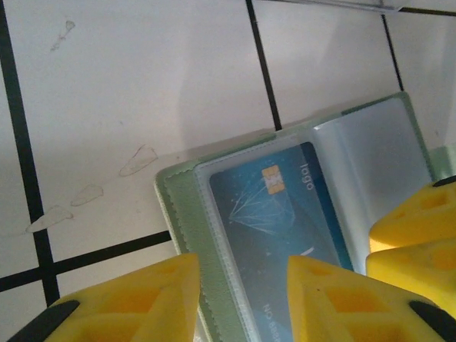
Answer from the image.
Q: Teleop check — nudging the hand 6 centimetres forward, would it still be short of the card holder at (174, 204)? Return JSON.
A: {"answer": false}
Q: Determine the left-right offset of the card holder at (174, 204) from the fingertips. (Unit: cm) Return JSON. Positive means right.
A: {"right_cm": -2.5}
